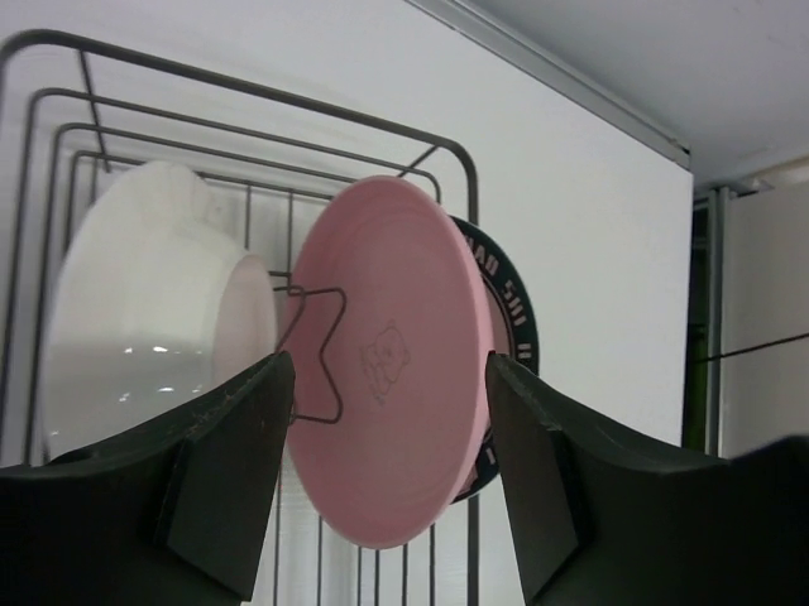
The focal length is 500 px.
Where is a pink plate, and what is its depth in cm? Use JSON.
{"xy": [405, 316], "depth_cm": 26.7}
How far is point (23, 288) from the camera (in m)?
0.28
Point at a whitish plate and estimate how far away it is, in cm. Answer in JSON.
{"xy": [139, 328], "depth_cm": 18.8}
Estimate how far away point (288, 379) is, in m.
0.15
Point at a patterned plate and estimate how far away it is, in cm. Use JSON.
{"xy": [512, 316], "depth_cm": 27.0}
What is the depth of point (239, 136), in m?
0.36
